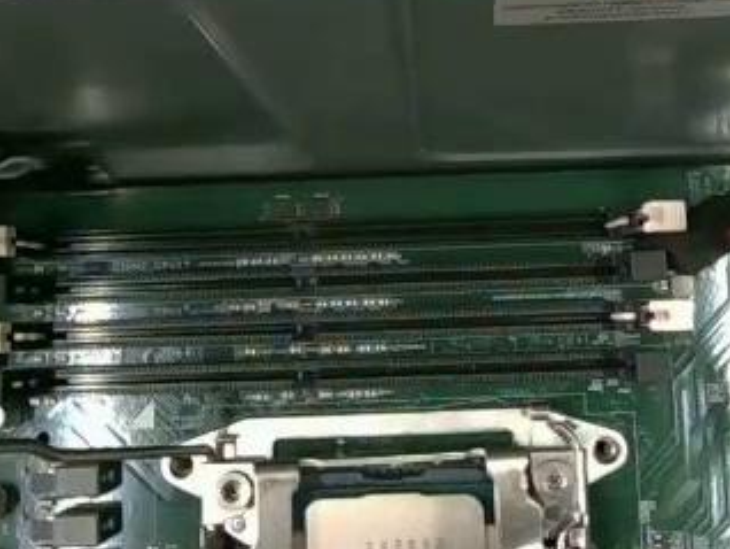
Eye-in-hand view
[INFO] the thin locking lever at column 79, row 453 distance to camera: 0.208 m
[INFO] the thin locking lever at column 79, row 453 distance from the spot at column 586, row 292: 0.118 m
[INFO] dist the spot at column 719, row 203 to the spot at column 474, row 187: 0.054 m
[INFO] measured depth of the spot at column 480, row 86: 0.138 m
